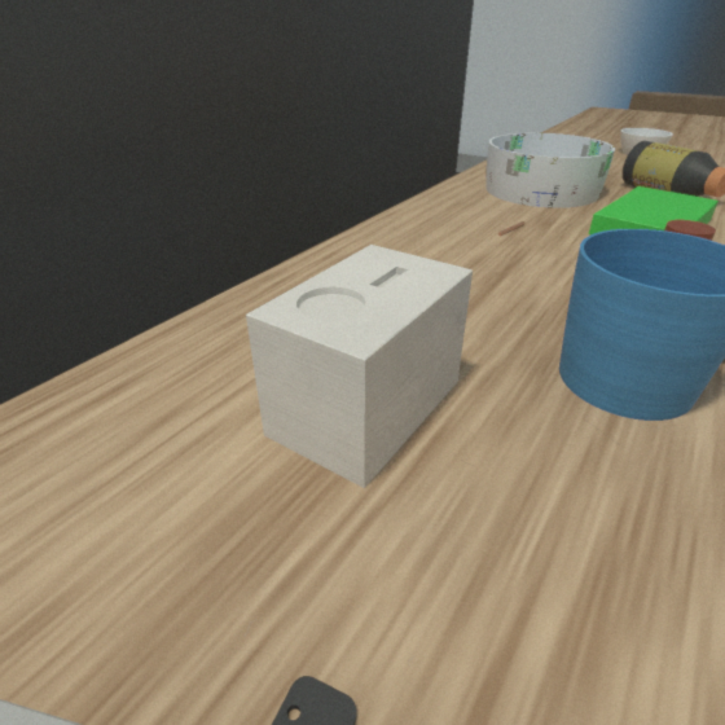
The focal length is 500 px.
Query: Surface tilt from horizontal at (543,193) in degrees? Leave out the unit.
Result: 84
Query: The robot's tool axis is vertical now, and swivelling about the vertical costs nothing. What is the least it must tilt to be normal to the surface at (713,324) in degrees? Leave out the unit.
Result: 87
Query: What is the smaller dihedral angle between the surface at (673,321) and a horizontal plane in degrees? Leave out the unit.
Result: 87
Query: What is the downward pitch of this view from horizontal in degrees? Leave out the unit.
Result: 35
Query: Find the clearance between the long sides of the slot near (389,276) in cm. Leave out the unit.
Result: 0.7
